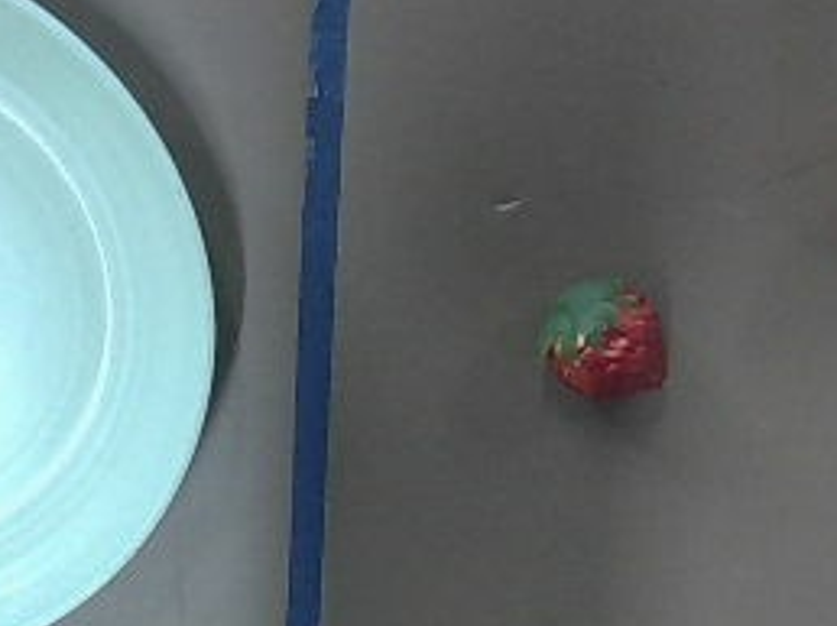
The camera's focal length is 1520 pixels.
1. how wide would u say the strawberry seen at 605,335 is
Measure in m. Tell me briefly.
Around 0.031 m across.
